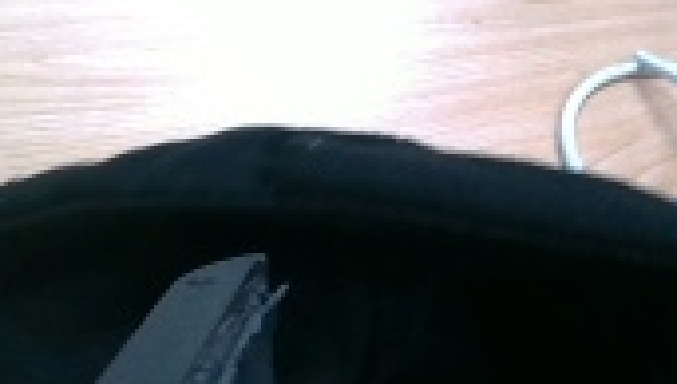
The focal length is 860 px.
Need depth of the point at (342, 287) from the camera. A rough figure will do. Roughly 141 millimetres from the viewpoint.
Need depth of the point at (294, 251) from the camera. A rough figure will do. Roughly 127 millimetres from the viewpoint.
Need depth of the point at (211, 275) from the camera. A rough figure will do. Roughly 98 millimetres from the viewpoint.
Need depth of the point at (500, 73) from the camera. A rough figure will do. Roughly 341 millimetres from the viewpoint.
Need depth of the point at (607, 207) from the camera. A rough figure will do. Roughly 108 millimetres from the viewpoint.
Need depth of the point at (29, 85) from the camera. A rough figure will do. Roughly 284 millimetres from the viewpoint.
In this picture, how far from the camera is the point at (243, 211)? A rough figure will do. 116 millimetres or so.
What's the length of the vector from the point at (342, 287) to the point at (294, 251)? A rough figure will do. approx 17 millimetres
